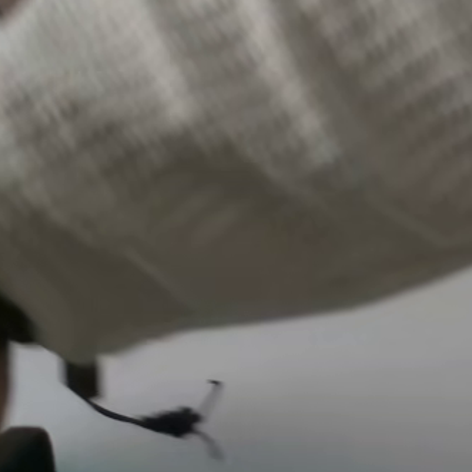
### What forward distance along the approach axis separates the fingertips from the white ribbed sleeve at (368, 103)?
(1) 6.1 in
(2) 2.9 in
2

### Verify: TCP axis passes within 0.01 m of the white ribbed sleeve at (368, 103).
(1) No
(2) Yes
1

